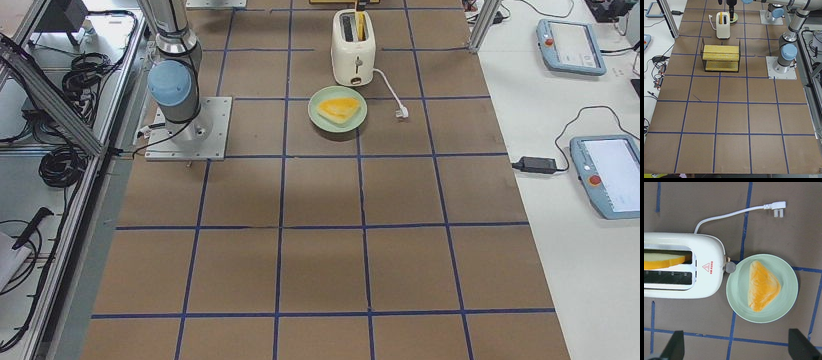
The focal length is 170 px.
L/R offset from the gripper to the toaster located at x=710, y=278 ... 4 cm to the left
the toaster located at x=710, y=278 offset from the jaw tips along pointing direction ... 18 cm
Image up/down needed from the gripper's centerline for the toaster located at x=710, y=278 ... Up
